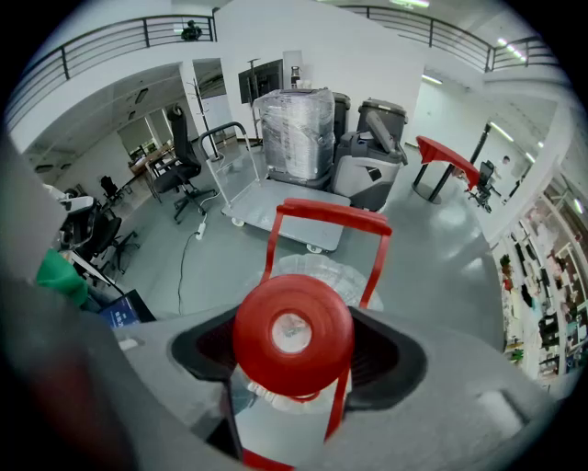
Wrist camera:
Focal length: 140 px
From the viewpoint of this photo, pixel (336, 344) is 2.6 inches away.
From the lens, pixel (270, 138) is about 48.2 inches away.
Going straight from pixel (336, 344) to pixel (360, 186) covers 51.5 inches.
